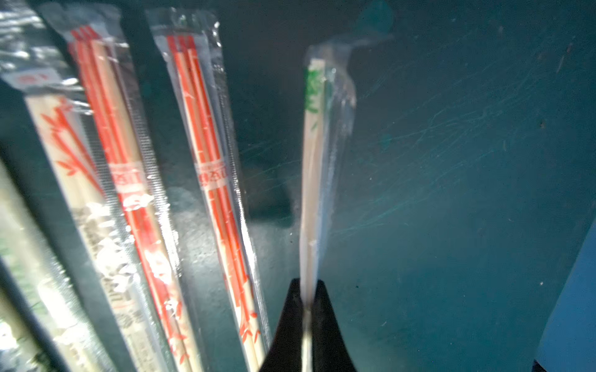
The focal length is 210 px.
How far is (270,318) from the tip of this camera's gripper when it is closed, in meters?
0.052

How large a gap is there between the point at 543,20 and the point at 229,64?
0.560 feet

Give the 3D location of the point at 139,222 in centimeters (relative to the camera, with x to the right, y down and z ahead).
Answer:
(-7.1, 1.8, 9.5)

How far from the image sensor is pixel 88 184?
8.5 centimetres

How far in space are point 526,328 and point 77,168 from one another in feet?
1.265

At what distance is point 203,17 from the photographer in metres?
0.079

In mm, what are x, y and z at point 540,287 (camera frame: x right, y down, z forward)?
(236, 98, 201)

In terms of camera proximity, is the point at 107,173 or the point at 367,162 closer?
the point at 107,173

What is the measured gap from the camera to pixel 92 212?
0.089 metres

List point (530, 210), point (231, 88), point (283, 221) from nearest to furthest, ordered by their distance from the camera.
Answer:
point (231, 88) < point (283, 221) < point (530, 210)

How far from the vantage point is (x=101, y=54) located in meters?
0.075

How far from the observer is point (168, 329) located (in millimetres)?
115

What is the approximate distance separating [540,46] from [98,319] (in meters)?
0.276

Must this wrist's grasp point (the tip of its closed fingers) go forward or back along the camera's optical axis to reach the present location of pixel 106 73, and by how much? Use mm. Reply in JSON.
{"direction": "back", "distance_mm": 19}

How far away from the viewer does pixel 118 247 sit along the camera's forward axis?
9.6 cm

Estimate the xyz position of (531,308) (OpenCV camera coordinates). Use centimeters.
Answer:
(23.6, 12.2, 21.0)

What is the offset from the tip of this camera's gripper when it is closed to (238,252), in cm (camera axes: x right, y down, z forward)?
(-3.2, -1.5, 1.6)

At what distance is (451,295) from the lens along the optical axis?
17.0 cm

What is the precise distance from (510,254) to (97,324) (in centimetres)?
28.8

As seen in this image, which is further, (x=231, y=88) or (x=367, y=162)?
(x=367, y=162)

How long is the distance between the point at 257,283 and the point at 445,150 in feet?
0.439

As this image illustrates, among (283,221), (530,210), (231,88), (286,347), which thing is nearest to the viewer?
(286,347)

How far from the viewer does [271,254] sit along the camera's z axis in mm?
118

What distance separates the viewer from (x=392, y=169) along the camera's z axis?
0.120 metres

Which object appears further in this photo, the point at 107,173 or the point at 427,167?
the point at 427,167

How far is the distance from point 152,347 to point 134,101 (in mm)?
124

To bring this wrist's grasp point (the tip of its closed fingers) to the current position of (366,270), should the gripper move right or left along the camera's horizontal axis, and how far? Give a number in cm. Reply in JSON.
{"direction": "right", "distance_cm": 4.6}
